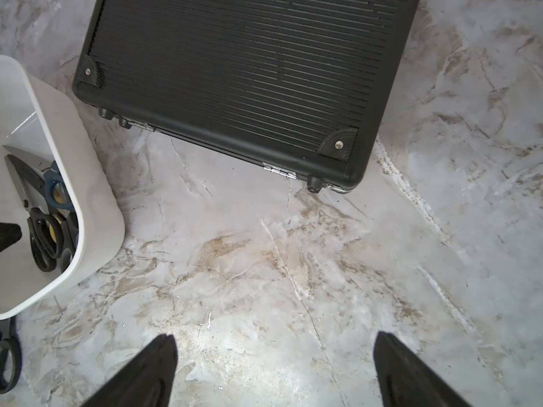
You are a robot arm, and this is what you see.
Okay so which is closer to the fingers, the white storage box at pixel x=1, y=107 or the black latched case at pixel x=258, y=77?
A: the black latched case
B: the white storage box
A
